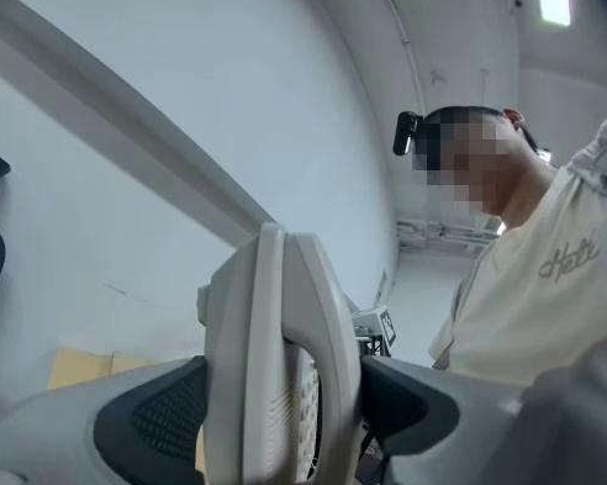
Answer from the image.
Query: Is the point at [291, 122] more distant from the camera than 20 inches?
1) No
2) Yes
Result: 2
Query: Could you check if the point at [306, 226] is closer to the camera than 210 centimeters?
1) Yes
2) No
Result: 1
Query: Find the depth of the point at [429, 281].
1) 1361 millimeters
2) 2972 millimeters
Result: 2
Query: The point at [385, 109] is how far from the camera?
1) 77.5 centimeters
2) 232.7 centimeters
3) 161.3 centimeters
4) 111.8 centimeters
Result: 3
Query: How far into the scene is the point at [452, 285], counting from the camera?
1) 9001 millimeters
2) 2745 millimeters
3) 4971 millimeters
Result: 2
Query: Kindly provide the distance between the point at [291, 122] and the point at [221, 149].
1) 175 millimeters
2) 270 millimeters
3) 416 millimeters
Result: 3
